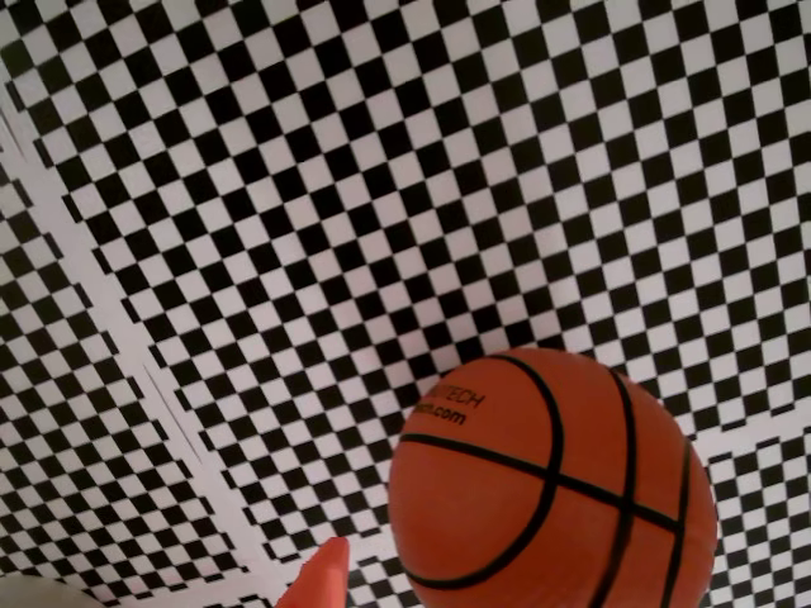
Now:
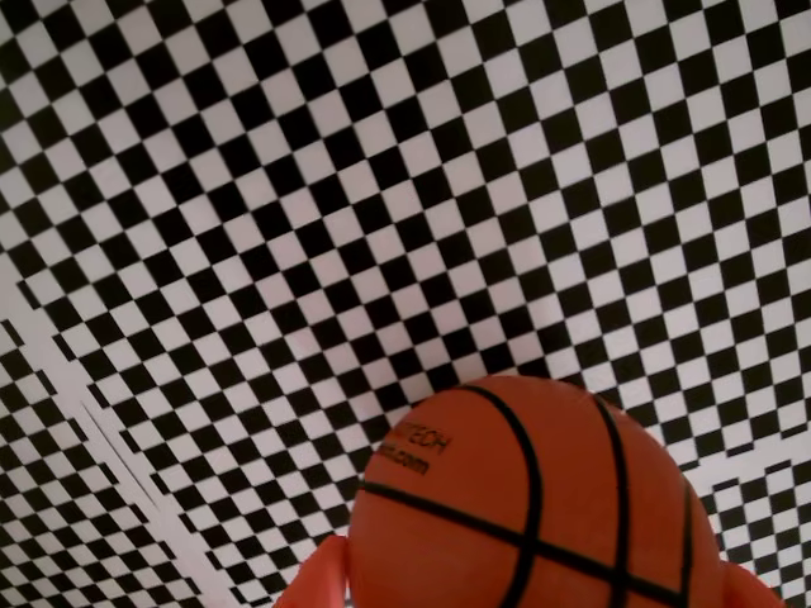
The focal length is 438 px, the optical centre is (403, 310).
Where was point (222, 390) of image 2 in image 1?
[271, 355]
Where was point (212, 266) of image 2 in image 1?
[271, 241]
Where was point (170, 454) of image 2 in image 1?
[218, 413]
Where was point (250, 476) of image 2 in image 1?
[289, 437]
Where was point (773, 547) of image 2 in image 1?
[763, 520]
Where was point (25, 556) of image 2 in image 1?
[69, 511]
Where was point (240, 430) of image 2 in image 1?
[284, 392]
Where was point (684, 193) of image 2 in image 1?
[689, 190]
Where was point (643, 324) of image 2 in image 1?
[649, 307]
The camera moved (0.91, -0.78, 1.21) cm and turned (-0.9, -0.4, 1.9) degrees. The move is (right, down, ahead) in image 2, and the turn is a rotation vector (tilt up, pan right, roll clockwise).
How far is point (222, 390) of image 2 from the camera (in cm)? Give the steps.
Match in image 1: (271, 355)
Lens distortion: small
Without the rotation = (271, 355) rotated by (0.9, 0.4, -1.9) degrees = (276, 352)
Shift in x = 276 - 222 = 54 px
Pixels from centre = 276 - 403 = -127 px
Depth = (focal length · move right - pixels from centre · move ahead) / shift = (438 · 0.91 - (-127) · 1.21) / 54 = (398.58 - (-153.67)) / 54 = 552.25 / 54 = 10.2 cm
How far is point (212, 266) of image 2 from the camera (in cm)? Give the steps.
Match in image 1: (271, 241)
Lens distortion: small
Without the rotation = (271, 241) rotated by (0.9, 0.4, -1.9) degrees = (272, 238)
Shift in x = 272 - 212 = 60 px
Pixels from centre = 272 - 403 = -131 px
Depth = (focal length · move right - pixels from centre · move ahead) / shift = (438 · 0.91 - (-131) · 1.21) / 60 = (398.58 - (-158.51)) / 60 = 557.09 / 60 = 9.3 cm
